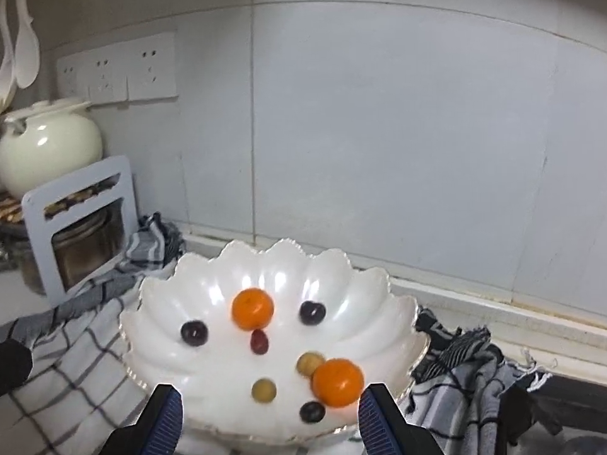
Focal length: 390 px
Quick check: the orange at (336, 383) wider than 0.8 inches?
Yes.
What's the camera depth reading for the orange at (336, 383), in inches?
12.5 inches.
